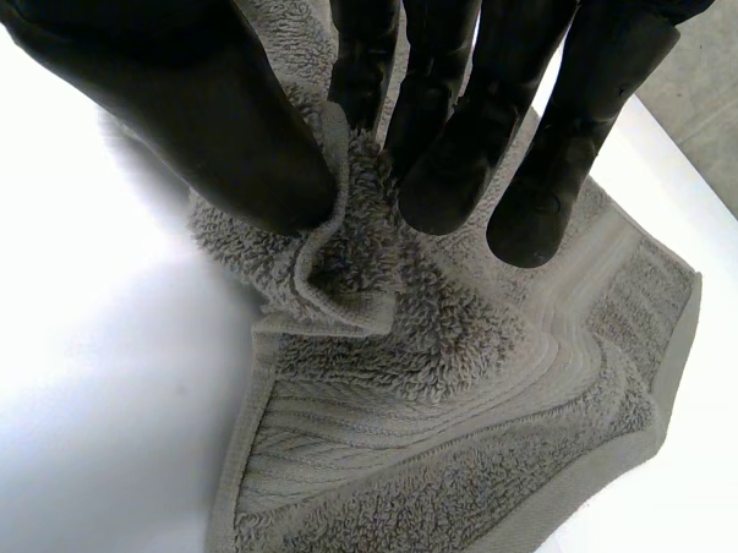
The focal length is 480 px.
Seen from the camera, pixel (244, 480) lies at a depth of 13.6 cm.
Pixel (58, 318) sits 14.6 cm from the camera.
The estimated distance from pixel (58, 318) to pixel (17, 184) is 5.1 cm.
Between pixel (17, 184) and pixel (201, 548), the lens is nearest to pixel (201, 548).
